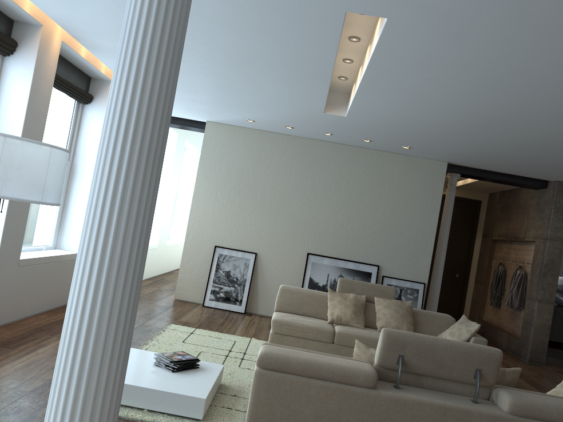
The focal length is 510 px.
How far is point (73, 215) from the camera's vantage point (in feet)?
22.1

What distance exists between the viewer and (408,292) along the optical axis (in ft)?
26.8

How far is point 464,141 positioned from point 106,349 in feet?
20.3

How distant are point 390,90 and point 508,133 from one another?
177 cm

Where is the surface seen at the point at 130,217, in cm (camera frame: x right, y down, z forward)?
(-37, 2, 126)

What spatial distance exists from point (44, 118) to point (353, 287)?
13.8ft

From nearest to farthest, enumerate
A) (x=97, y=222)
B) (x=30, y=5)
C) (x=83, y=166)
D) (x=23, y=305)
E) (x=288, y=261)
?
(x=97, y=222) → (x=30, y=5) → (x=23, y=305) → (x=83, y=166) → (x=288, y=261)

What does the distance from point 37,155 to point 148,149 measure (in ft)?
6.80

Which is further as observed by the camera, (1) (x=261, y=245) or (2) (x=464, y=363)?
(1) (x=261, y=245)

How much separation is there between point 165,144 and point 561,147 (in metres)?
5.97

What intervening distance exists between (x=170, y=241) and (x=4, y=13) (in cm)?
796

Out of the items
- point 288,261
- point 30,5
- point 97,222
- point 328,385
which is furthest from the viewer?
point 288,261

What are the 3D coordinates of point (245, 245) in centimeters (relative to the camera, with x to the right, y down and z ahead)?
(-59, 56, 832)

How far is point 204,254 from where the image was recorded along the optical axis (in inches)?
328

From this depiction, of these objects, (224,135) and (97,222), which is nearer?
(97,222)

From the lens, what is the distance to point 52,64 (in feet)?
17.2

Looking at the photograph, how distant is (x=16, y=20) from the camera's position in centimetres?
493

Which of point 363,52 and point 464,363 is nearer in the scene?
point 464,363

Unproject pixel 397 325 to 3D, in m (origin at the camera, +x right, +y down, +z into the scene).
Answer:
(1.46, 1.45, 6.39)

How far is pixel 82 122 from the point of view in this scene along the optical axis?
678cm

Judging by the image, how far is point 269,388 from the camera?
10.2 feet

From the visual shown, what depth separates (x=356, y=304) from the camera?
257 inches

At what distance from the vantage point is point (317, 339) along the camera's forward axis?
19.8ft
